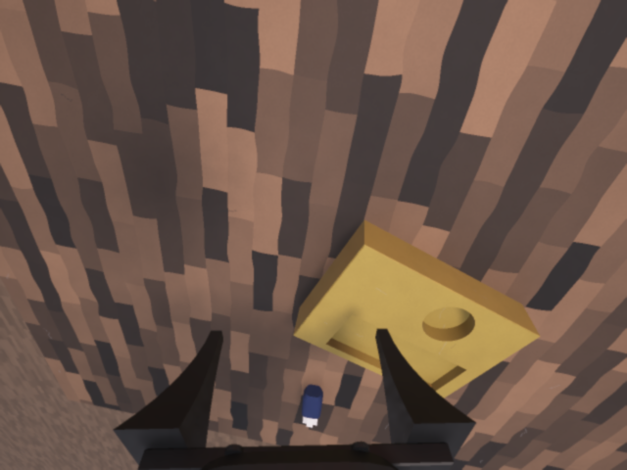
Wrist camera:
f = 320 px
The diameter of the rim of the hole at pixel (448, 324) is 26 mm.
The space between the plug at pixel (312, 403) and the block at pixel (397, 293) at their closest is 65 mm.
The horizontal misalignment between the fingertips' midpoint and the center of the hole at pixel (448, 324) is 74 mm.
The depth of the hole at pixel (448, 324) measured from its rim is 9 mm.
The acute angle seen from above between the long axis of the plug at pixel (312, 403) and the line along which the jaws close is 87 deg.
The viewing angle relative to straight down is 34 deg.
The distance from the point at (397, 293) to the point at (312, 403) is 137 mm.
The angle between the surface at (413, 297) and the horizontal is 0 deg.
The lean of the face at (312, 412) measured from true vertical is 88 deg.
